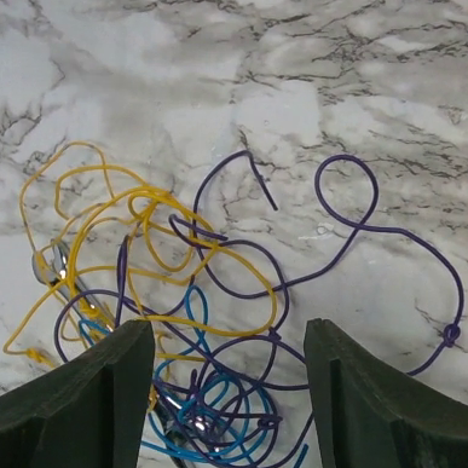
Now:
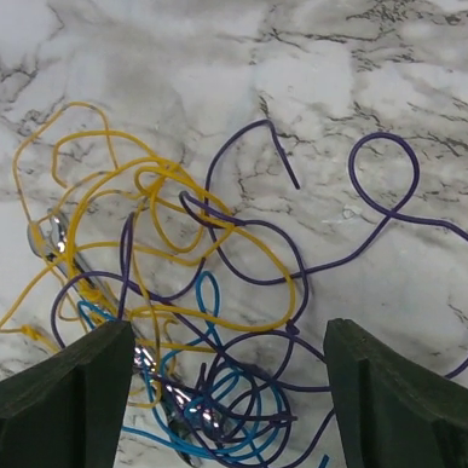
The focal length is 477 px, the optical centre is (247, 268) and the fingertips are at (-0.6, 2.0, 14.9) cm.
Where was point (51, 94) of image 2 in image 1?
[53, 137]
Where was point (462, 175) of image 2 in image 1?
[419, 191]
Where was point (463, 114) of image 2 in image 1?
[417, 137]
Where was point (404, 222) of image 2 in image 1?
[369, 233]
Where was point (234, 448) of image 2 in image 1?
[225, 450]
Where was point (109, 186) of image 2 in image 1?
[106, 214]
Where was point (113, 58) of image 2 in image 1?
[109, 103]
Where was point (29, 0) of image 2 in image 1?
[33, 55]
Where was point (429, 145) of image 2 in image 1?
[389, 166]
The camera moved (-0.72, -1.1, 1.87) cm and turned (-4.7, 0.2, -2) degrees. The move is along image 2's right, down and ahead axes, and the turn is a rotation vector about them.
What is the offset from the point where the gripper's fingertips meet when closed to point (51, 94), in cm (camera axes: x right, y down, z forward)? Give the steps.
Match in image 1: (53, 137)
Lens distortion: small
With the camera's turn undone = (53, 137) rotated by (4.7, -0.2, 2) degrees = (51, 87)
Parallax in y = 87 - 94 = -7 px, too small to triangulate
Depth ≈ 24.2 cm
Right of the camera ≈ -10.1 cm
Down from the camera ≈ -8.9 cm
From the fingertips = (right, down, depth) - fingertips = (-10.1, -8.9, 24.2) - (-0.6, 2.0, 14.9) = (-9.5, -10.9, 9.3) cm
Would closing now pinch that exact spot? no
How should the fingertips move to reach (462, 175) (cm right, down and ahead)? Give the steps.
Match in image 1: (419, 191)
Lens distortion: small
With the camera's turn undone = (419, 191) rotated by (4.7, -0.2, 2) degrees = (423, 157)
Parallax in x = 423 - 462 = -39 px
Pixels from centre = 423 - 247 = 176 px
Depth = (focal length · move right - pixels from centre · move ahead) / parallax = (477 · (-0.72) - 176 · 1.87) / (-39) = (-343.44 - 329.12) / (-39) = -672.56 / (-39) = 17.2 cm
Right of the camera = (x - centre x) · depth / focal length = (462 - 247) · 17.2 / 477 = 7.8 cm
Down from the camera = (y - centre y) · depth / focal length = (175 - 268) · 17.2 / 477 = -3.4 cm
From the fingertips = (right, down, depth) - fingertips = (7.8, -3.4, 17.2) - (-0.6, 2.0, 14.9) = (8.4, -5.4, 2.3) cm
Would closing now pinch that exact spot? no
